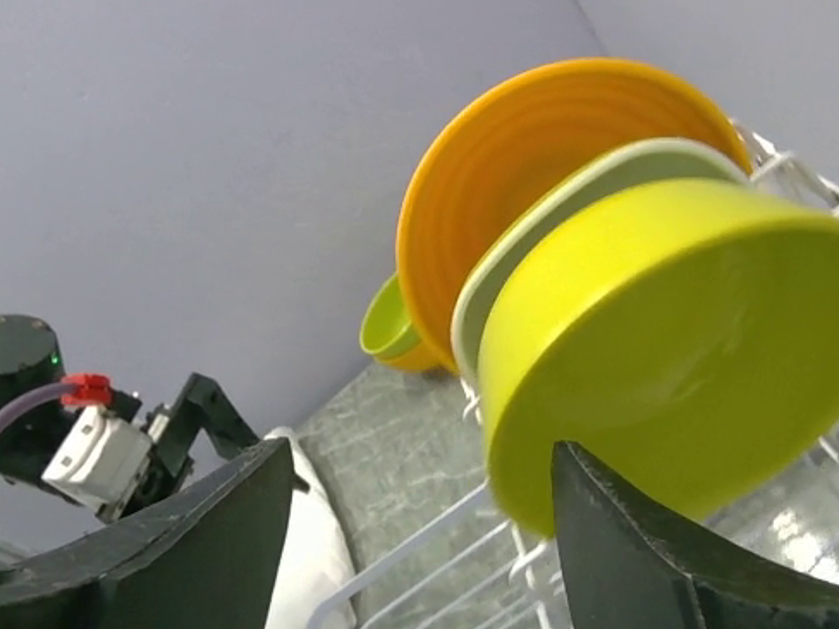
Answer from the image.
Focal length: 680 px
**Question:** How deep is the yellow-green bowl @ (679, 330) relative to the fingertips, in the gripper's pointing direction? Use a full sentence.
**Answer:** The yellow-green bowl @ (679, 330) lies ahead of the gripper tips, along the gripper axis, by 0.061 m.

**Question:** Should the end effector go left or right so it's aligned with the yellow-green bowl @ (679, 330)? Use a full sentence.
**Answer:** Horizontally, the yellow-green bowl @ (679, 330) is offset from the gripper to the right.

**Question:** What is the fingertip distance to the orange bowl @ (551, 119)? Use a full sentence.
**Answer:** Distance from the claw tips to the orange bowl @ (551, 119) is estimated at 0.130 m.

